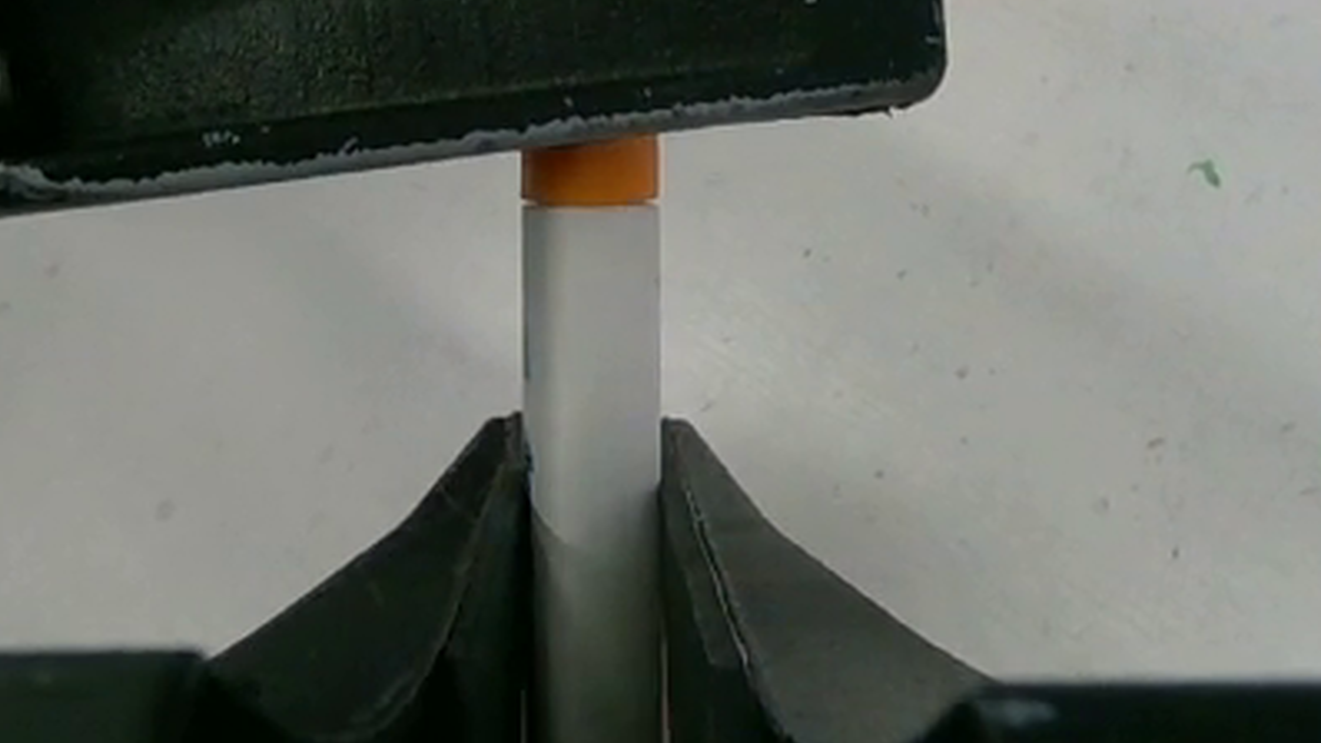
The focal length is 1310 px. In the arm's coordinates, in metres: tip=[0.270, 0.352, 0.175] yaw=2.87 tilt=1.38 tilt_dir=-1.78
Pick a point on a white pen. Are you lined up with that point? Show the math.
White pen: pixel (592, 310)
Where the gripper would land if it went straight down: (588, 403)
Gap right in the picture ≈ 0.009 m
Gap up in the picture ≈ -0.004 m
Picture right, in the arm's axes = (cos(yaw), sin(yaw)) = (cos(2.87), sin(2.87)) = (-0.963, 0.268)
Picture up, in the arm's axes = (-sin(yaw), cos(yaw)) = (-0.268, -0.963)
Move = gap right × picture right + gap up × picture up = 0.009 × (-0.963, 0.268) + (-0.004) × (-0.268, -0.963) = (-0.008, 0.006) m
New position = tip + move = (0.270, 0.352) + (-0.008, 0.006) = (0.262, 0.358) m
Length of the move = √((-0.008)² + 0.006²) = 0.010 m
Lined up (within 0.02 m)? 0.010 < 0.02, so yes
